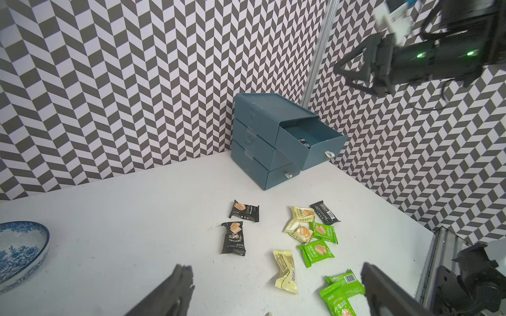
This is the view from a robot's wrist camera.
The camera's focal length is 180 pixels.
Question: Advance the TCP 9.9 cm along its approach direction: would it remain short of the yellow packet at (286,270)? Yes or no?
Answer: Yes

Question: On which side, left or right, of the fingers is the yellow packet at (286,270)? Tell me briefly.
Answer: To center on the yellow packet at (286,270), the arm must translate right.

